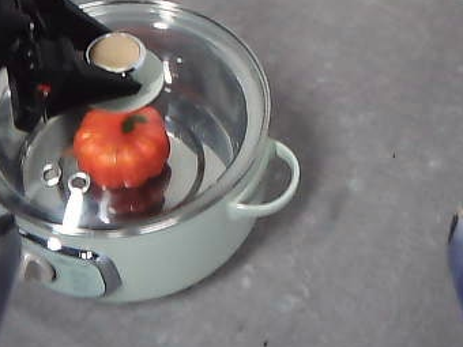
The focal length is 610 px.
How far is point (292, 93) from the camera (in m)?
0.69
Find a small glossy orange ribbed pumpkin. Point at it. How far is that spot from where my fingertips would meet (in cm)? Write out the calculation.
Where the fingertips would meet: at (236, 230), depth ≈ 13.4 cm
Small glossy orange ribbed pumpkin: at (123, 146), depth ≈ 50.4 cm
Forward = object depth - fingertip depth = 50.4 - 13.4 = 37.0 cm
Right of the fingertips ≈ -9.3 cm
Down from the fingertips ≈ 0.2 cm
Distance = √(forward² + right² + down²) = √(37.0² + (-9.3)² + 0.2²) = 38.2 cm
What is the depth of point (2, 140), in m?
0.50
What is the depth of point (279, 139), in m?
0.65
